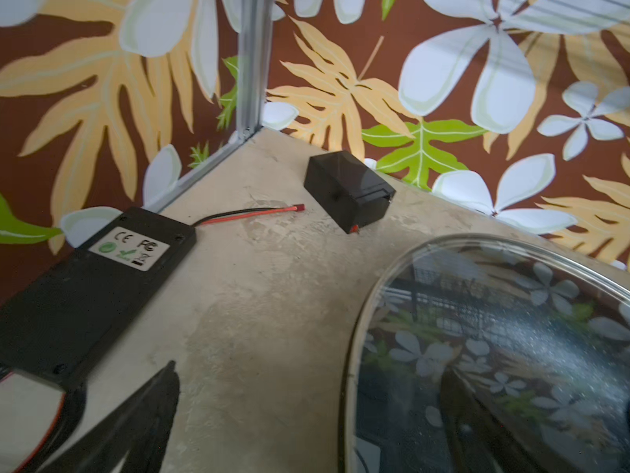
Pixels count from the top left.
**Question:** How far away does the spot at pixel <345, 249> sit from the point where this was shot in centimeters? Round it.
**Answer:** Roughly 31 cm

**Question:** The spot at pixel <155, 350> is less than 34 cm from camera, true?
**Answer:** Yes

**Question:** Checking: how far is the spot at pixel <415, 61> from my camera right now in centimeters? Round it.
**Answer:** Roughly 39 cm

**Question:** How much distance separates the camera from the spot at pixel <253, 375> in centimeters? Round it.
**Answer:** Roughly 20 cm

